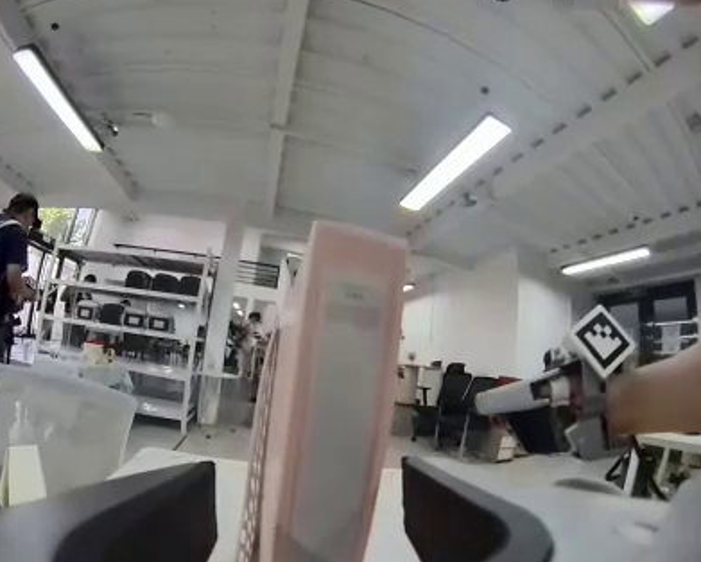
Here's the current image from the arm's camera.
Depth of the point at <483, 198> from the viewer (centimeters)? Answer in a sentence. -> In this image, the depth of the point at <483, 198> is roughly 269.3 cm.
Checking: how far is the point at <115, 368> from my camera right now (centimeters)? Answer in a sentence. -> From the lens, the point at <115, 368> is about 182.5 cm away.
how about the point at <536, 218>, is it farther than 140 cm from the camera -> Yes.
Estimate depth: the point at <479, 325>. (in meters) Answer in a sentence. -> The depth of the point at <479, 325> is 3.920 m.
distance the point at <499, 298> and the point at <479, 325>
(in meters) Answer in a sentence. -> Going straight from the point at <499, 298> to the point at <479, 325> covers 0.497 m.
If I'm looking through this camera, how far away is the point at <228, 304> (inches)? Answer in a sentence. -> The range from the camera to the point at <228, 304> is 124.3 in.
